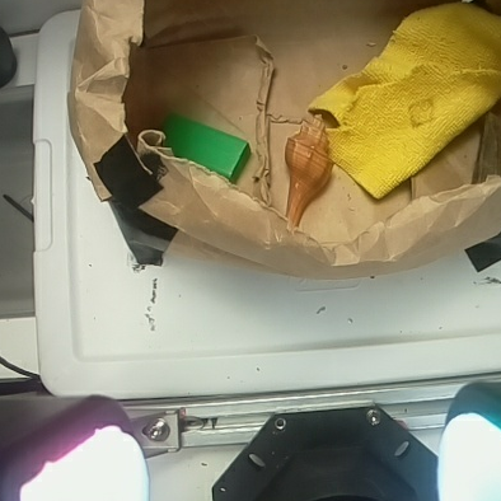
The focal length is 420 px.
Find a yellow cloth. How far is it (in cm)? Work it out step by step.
Position in the image: (424, 97)
Endpoints: (384, 47), (461, 133)
Size in pixels = sqrt((461 - 384)**2 + (133 - 47)**2) = 115 px
True size ~ 8.1 cm
Depth = focal length * true size / size in pixels = 420 * 8.1 / 115 = 29.6 cm
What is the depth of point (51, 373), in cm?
30.0
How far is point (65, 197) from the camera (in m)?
0.311
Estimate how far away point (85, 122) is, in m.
0.189
